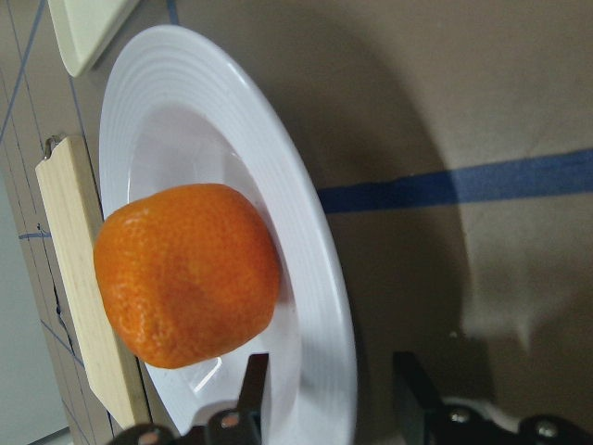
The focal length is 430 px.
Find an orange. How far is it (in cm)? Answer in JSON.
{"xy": [188, 268], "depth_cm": 14.7}
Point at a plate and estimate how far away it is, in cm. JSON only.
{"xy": [186, 120], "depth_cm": 18.8}
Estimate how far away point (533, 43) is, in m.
0.098
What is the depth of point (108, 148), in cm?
24.9
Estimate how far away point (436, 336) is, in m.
0.136
